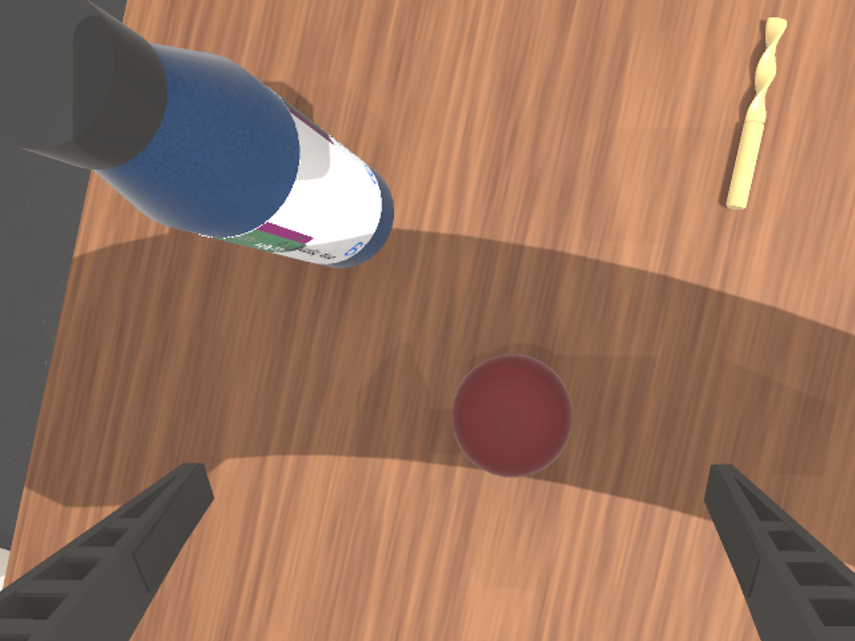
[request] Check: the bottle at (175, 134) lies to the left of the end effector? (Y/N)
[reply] Y
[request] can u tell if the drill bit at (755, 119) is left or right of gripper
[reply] Easy: right.
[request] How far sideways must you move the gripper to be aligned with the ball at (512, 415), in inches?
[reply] Looks like 0.4 inches right.
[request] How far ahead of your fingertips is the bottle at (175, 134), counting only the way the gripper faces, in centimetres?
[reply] That'd be 4.4 centimetres.
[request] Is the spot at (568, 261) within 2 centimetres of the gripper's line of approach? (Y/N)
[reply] N
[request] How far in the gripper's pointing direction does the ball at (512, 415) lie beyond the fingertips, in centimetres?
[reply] That'd be 6.7 centimetres.
